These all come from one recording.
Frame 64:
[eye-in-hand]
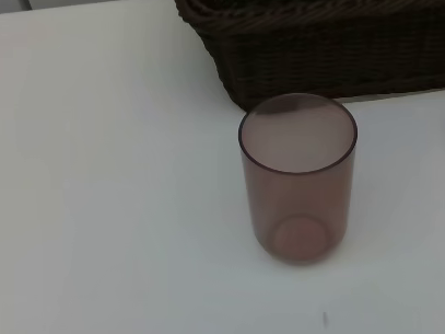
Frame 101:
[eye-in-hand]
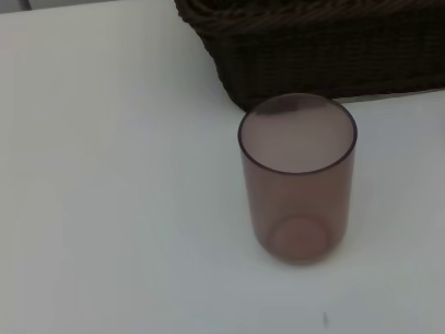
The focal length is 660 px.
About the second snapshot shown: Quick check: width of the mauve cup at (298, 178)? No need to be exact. 0.06 m
